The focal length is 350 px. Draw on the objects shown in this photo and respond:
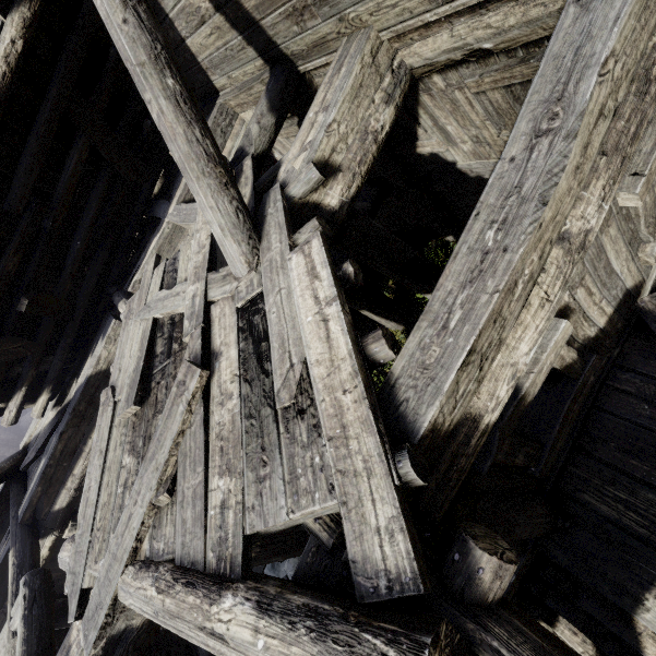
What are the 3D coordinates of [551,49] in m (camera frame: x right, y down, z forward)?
(1.45, -1.81, 2.32)

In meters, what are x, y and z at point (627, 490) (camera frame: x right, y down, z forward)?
(3.05, 1.67, 3.63)

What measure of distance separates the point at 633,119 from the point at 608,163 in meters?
0.32

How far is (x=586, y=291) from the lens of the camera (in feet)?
10.00

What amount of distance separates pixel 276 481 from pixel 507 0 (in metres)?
4.40

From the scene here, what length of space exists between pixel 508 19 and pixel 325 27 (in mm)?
2036

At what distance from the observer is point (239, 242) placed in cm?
347

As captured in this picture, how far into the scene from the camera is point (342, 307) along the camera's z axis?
246cm

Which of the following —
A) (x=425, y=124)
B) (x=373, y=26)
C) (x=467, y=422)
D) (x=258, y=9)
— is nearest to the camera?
(x=467, y=422)

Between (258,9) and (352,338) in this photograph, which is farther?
(258,9)

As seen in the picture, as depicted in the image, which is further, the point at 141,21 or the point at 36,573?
the point at 36,573

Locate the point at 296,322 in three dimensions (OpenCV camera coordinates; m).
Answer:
(-0.26, -0.04, 2.80)

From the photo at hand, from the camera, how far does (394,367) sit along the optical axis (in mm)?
2275

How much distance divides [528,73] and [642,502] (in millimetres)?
4481

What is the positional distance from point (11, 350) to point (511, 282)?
272 inches

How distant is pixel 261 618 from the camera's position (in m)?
1.82

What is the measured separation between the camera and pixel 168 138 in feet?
11.0

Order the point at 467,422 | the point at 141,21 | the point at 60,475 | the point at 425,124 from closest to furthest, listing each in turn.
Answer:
the point at 467,422
the point at 141,21
the point at 425,124
the point at 60,475

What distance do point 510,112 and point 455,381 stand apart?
4091mm

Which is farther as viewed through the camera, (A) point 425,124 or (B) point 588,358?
(A) point 425,124

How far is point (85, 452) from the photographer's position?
22.6 feet

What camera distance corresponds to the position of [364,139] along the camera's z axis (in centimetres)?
408

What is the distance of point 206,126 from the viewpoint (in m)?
3.44
